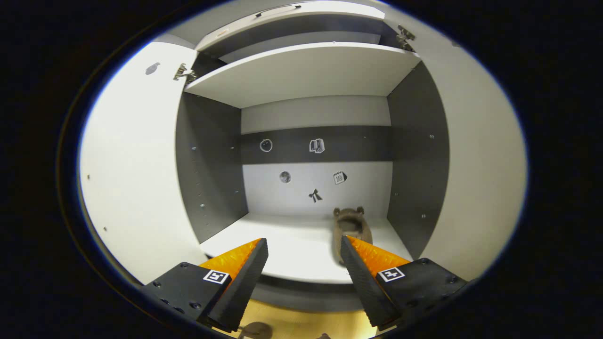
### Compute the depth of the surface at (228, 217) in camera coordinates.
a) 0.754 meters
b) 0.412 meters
b) 0.412 meters

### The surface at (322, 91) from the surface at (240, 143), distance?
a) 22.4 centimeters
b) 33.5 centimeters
b) 33.5 centimeters

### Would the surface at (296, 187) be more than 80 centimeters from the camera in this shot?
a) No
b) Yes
a) No

